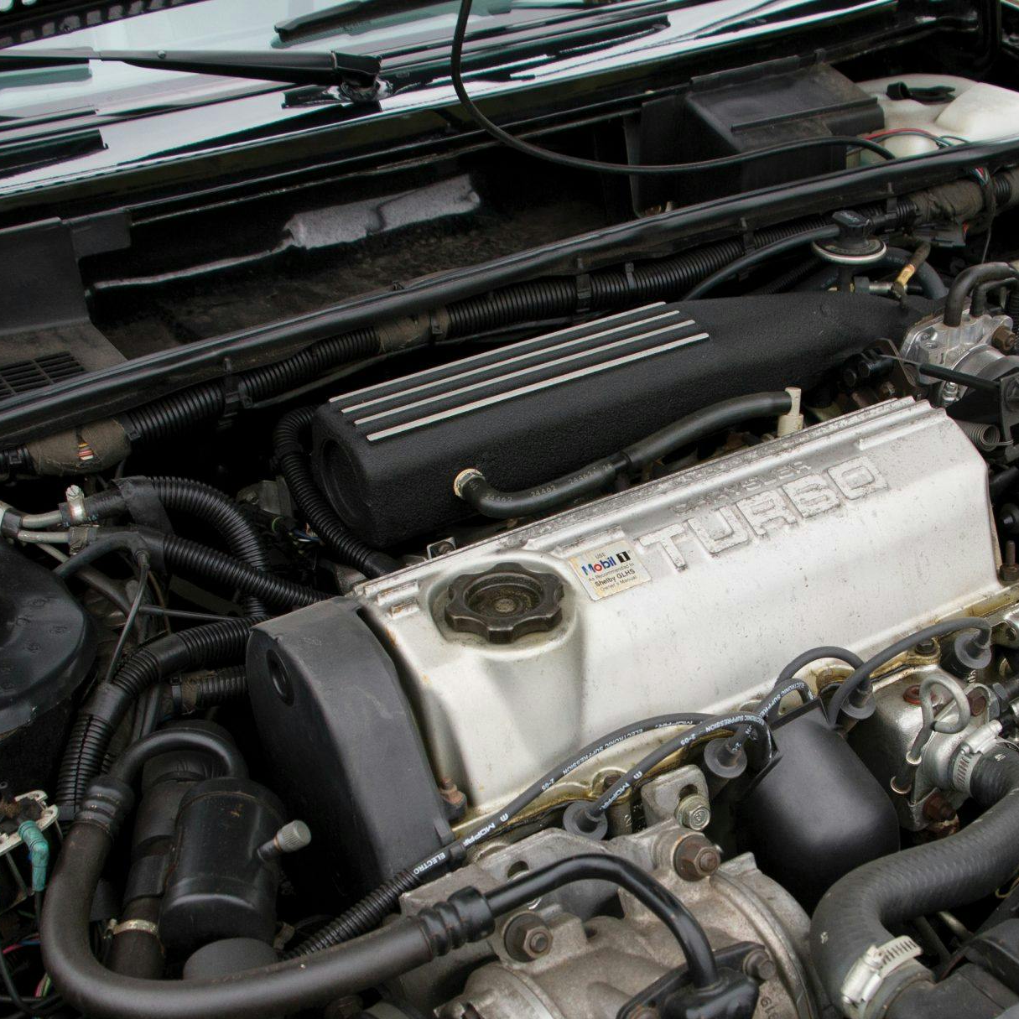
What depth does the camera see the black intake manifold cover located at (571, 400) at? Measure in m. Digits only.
1.24

